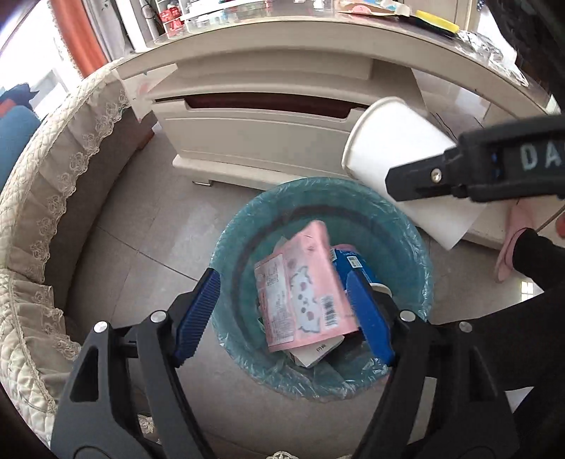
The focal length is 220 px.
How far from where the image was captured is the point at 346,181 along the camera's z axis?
0.254 metres

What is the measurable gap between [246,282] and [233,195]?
1.209 feet

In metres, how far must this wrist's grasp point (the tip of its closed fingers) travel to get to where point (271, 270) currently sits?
0.131

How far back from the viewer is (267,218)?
27.2 cm

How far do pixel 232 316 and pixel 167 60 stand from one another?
0.379 metres

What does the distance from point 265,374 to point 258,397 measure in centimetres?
29.3

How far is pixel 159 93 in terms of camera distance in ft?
1.125

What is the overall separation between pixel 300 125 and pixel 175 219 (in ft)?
1.405

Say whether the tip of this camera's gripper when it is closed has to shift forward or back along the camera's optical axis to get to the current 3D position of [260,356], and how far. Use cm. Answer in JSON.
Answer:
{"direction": "forward", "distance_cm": 5.0}

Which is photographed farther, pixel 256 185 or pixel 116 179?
pixel 116 179

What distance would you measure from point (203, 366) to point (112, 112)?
737 mm

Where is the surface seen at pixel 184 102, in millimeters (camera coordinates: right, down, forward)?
(-196, -233, 353)

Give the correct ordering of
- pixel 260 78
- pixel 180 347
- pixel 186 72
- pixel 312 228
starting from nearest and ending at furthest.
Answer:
pixel 180 347 < pixel 312 228 < pixel 260 78 < pixel 186 72

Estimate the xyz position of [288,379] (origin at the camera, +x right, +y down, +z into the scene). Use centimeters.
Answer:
(0.4, 14.3, 15.8)

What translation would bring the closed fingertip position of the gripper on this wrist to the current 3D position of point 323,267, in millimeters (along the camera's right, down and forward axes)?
(40, 13, 86)

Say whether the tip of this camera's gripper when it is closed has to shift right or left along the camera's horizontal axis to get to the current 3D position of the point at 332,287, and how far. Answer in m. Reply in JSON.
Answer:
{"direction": "right", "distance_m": 0.047}

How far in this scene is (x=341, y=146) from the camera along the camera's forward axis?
352 mm

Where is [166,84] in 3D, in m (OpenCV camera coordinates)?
(-0.250, -0.288, 0.348)

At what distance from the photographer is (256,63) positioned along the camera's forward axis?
0.943 feet

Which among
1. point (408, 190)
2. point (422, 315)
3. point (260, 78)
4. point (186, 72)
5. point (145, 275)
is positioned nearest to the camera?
point (408, 190)

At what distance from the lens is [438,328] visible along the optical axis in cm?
6.0

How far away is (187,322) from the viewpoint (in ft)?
0.234

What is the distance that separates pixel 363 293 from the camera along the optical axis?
0.091 meters

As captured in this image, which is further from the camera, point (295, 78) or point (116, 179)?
point (116, 179)

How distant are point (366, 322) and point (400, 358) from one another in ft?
0.095

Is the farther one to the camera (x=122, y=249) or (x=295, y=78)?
(x=122, y=249)

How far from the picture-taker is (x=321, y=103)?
29.4cm
